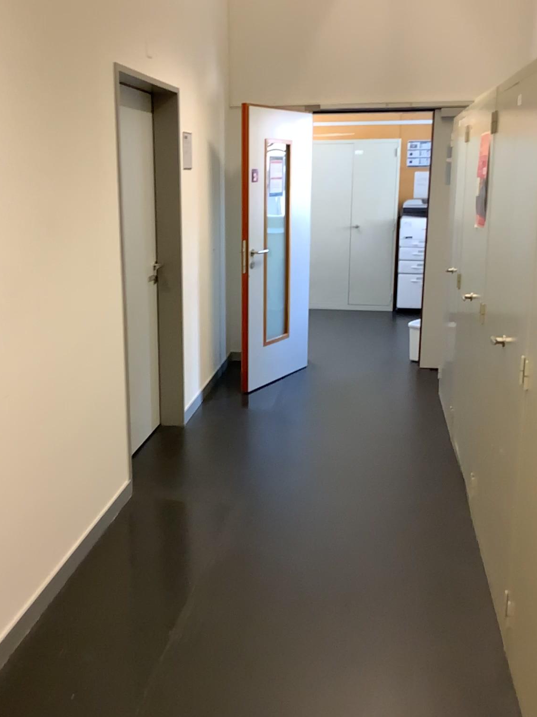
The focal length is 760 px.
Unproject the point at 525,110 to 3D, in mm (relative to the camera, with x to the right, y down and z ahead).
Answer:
(793, -764, 2319)

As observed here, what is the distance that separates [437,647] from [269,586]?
2.17 feet

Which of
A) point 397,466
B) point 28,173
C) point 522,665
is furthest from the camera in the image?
point 397,466

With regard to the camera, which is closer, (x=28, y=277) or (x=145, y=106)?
(x=28, y=277)

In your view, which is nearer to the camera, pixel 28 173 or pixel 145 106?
pixel 28 173

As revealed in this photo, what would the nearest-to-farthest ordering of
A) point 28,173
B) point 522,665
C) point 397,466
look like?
point 522,665 < point 28,173 < point 397,466

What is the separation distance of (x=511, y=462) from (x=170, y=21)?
3046mm

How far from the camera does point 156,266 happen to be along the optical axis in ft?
14.7

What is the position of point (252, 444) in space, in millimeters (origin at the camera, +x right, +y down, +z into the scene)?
(-95, 499, 4413)

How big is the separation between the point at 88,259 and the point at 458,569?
195 cm

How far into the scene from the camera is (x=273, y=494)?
3744 millimetres

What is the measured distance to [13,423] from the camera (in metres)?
2.48

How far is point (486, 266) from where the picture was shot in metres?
2.75

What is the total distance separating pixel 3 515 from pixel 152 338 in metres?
2.17

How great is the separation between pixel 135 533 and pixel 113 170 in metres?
1.62

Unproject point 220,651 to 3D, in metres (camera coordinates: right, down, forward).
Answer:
(-0.16, 0.96, 2.54)

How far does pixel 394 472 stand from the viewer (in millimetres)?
3998

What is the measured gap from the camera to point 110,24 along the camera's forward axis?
3156 mm

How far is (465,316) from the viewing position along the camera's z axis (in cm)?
386

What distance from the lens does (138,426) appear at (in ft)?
14.6

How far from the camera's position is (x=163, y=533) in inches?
131

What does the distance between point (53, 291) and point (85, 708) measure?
1.39m
